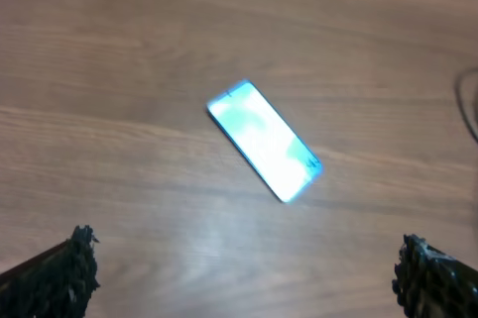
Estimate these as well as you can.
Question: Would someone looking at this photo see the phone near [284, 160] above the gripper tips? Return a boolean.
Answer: true

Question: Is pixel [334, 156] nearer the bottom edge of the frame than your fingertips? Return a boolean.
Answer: false

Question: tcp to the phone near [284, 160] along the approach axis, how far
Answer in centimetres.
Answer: 29.1 cm

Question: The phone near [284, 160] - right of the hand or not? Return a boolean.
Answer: true

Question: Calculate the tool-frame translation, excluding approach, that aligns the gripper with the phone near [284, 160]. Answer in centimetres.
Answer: right by 4.3 cm, then down by 13.5 cm

